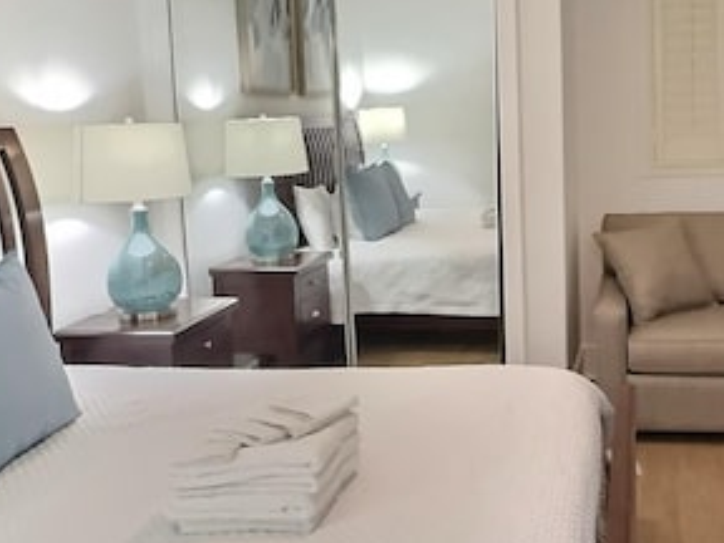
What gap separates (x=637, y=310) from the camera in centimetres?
362

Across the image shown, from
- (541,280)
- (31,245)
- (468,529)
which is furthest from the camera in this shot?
(541,280)

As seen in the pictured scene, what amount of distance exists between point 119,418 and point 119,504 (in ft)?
1.70

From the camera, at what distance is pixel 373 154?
3.71 m

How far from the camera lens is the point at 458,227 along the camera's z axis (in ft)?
12.0

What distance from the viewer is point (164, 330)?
3.11 m

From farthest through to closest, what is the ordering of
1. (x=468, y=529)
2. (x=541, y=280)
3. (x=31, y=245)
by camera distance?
(x=541, y=280), (x=31, y=245), (x=468, y=529)

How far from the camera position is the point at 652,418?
3481mm

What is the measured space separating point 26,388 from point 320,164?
182cm

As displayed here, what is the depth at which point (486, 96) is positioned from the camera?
3.49 m

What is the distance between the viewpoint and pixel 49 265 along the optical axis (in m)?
3.13

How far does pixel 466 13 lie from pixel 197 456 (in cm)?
224

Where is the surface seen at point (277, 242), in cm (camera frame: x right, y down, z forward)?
(-33, -13, 372)

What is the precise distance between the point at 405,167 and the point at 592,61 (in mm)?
1224

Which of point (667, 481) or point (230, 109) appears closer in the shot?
point (667, 481)

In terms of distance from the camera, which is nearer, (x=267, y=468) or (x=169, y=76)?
(x=267, y=468)

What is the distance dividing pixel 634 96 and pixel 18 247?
2.81m

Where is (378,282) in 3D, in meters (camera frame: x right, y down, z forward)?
(0.09, 0.04, 3.81)

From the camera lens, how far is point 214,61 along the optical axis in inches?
148

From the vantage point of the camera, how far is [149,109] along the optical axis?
152 inches

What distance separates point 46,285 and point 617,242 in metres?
2.28

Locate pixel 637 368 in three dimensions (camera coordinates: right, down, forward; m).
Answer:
(1.15, 0.41, 3.47)
